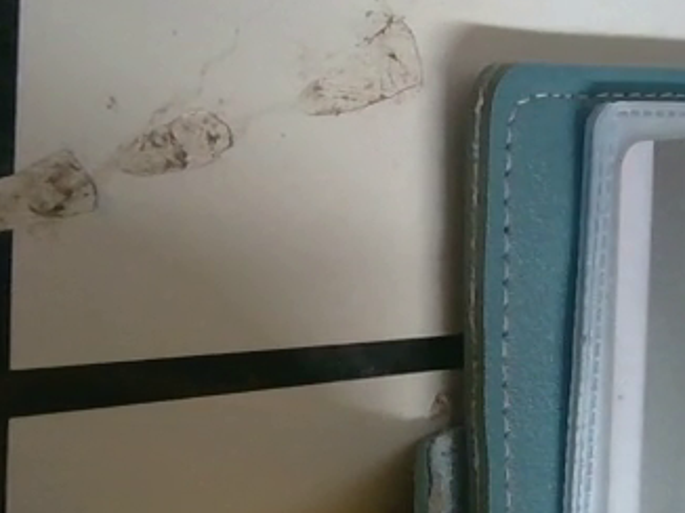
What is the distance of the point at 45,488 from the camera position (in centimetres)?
7.2

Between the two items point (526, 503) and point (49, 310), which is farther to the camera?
point (526, 503)

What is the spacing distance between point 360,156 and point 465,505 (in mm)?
43

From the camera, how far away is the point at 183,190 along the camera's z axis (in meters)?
0.07

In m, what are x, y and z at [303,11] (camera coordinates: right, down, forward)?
(-0.004, -0.023, 0.079)

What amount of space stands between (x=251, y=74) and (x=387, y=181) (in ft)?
0.06

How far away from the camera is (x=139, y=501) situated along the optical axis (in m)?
0.08

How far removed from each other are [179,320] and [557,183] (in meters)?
0.04

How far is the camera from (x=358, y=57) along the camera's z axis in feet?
0.27

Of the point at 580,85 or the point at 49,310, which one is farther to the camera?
the point at 580,85

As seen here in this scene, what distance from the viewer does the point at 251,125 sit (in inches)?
3.05

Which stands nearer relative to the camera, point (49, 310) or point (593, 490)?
point (49, 310)

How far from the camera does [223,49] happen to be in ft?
0.25

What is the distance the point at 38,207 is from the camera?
68 millimetres

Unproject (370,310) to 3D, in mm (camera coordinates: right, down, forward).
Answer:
(3, 6, 88)

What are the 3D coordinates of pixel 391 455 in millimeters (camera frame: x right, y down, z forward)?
(6, 22, 92)

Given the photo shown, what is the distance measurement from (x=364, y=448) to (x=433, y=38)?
44 millimetres

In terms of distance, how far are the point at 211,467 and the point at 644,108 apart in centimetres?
6.1

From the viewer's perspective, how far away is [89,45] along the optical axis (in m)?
0.07

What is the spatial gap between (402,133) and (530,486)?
0.04 m

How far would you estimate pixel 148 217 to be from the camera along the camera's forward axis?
73 millimetres
